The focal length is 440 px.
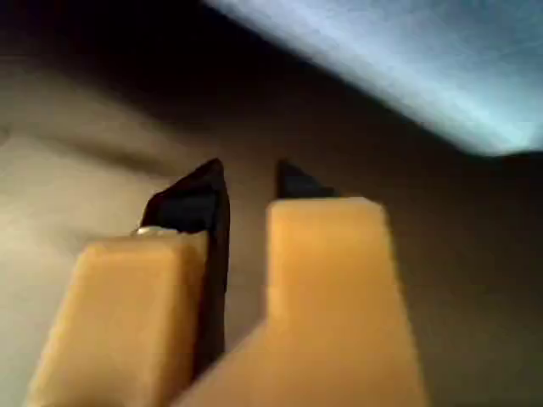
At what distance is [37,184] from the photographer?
186 mm

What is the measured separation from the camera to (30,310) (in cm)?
20.4

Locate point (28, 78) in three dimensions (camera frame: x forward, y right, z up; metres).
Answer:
(0.173, -0.097, 0.055)

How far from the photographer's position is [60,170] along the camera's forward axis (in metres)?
0.186

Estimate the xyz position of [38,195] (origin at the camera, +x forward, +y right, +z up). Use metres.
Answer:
(0.188, -0.100, 0.010)

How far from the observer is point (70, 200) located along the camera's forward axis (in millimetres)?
190

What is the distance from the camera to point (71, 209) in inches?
7.53

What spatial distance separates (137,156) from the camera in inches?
7.42

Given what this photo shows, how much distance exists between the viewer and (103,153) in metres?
0.186

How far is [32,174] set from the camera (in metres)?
0.185

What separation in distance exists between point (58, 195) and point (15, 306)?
59 millimetres

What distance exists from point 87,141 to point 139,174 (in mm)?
24

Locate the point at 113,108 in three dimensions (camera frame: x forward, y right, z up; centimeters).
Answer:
(18.1, -6.6, 4.5)

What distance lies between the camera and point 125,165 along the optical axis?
18.9 cm

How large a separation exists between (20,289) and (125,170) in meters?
0.074
